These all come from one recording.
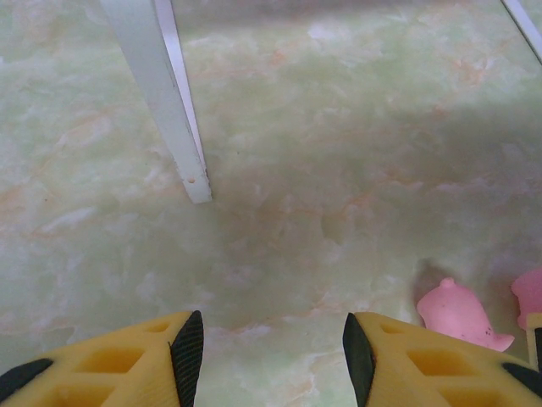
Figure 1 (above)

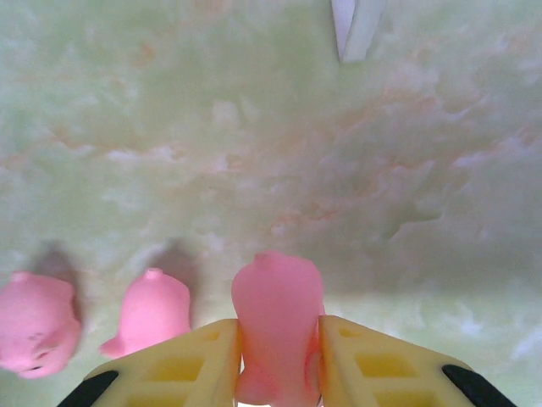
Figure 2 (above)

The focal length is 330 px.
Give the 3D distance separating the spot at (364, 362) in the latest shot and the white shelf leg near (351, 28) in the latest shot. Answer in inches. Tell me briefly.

approx 5.2 inches

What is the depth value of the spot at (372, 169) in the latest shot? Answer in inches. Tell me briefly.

6.5 inches from the camera.

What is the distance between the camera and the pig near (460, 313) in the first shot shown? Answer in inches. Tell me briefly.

6.5 inches or so.

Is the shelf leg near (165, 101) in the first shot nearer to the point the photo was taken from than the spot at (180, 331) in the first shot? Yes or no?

No.

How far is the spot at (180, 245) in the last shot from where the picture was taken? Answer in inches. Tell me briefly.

6.5 inches from the camera.

